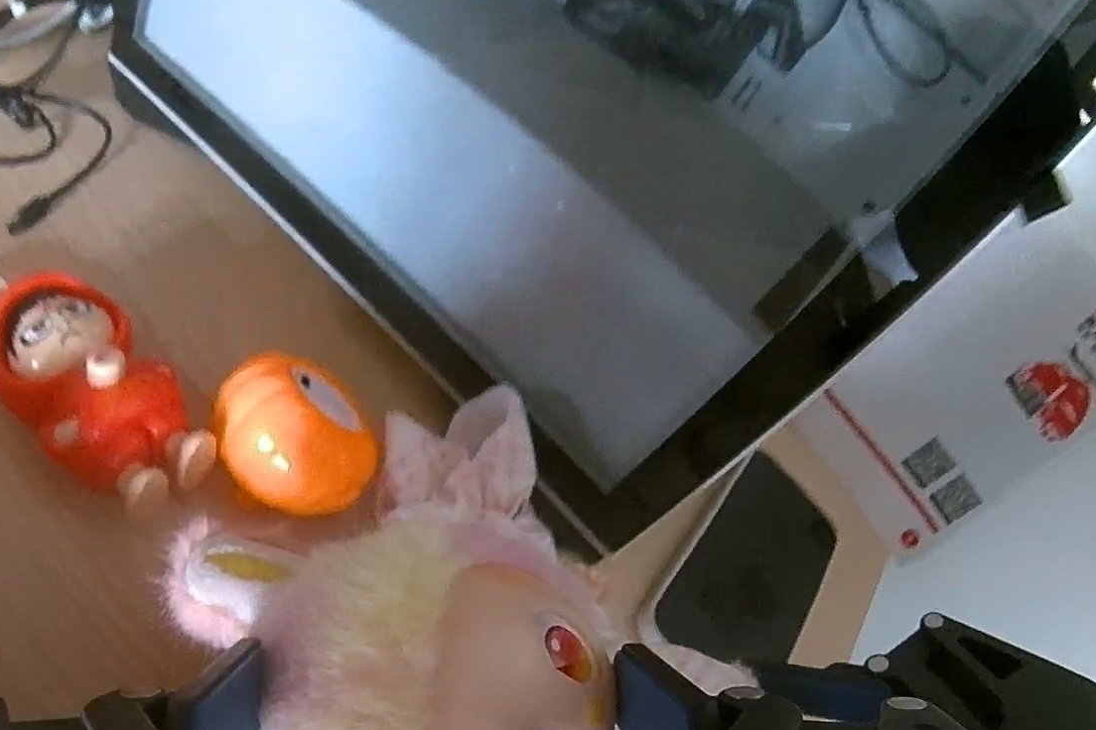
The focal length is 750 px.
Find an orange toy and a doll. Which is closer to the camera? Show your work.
Orange toy: pixel (298, 446), depth ≈ 22.0 cm
Doll: pixel (441, 679), depth ≈ 12.4 cm
Compare the depths: 12.4 < 22.0
Closer: doll
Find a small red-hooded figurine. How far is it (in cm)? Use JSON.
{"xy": [104, 416], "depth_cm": 19.8}
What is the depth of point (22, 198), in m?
0.276
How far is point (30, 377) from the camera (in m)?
0.200
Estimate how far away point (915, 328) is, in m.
0.324
